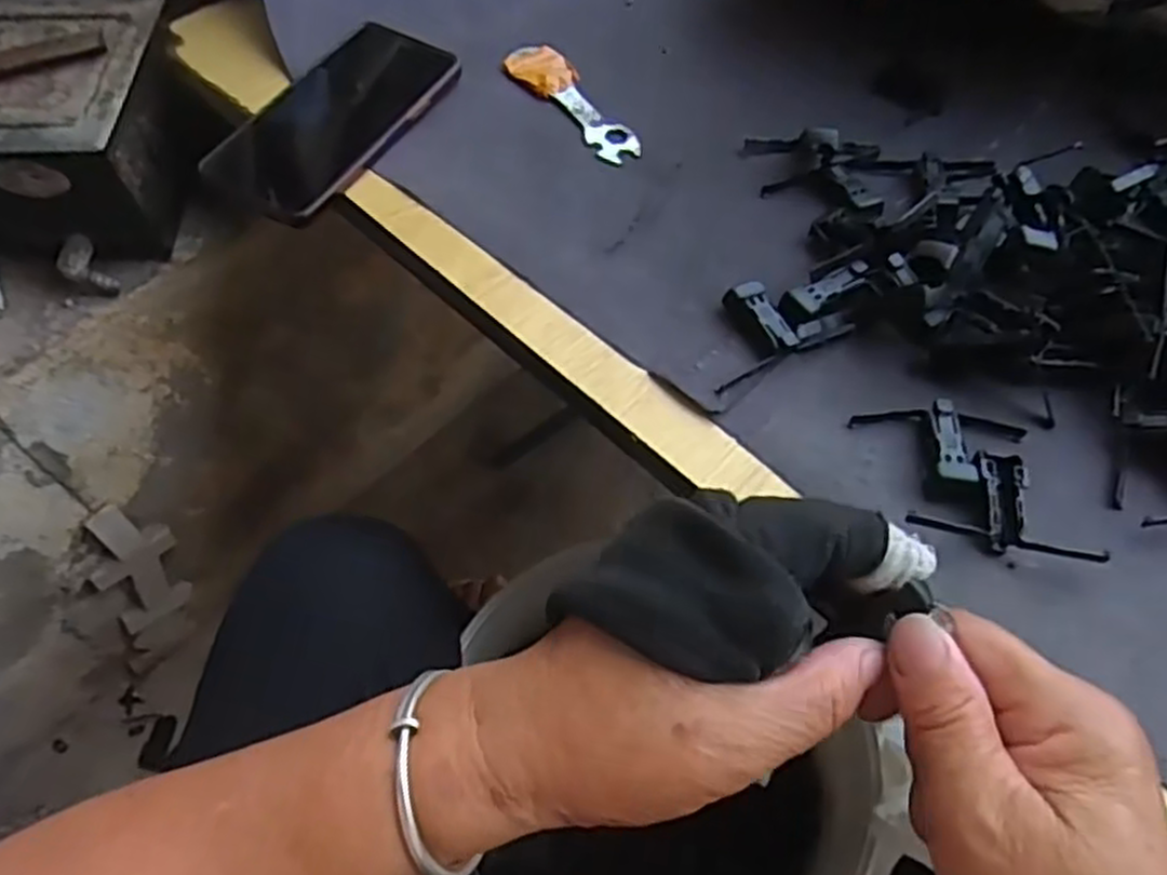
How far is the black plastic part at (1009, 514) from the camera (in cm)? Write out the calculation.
Edges: (906, 517), (1109, 558)
Real size across the line of sight ≈ 9.5 cm
Size in pixels = √((1109 − 906)² + (558 − 517)²) = 207 px
Focal length ≈ 830 px
Distance from the camera = focal length × real size / size in pixels = 830 × 9.5 / 207 = 38.1 cm
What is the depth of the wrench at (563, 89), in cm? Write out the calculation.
Edges: (517, 49), (636, 158)
Real size across the line of sight ≈ 10.2 cm
Size in pixels = √((636 − 517)² + (158 − 49)²) = 161 px
Distance from the camera = focal length × real size / size in pixels = 830 × 10.2 / 161 = 52.6 cm
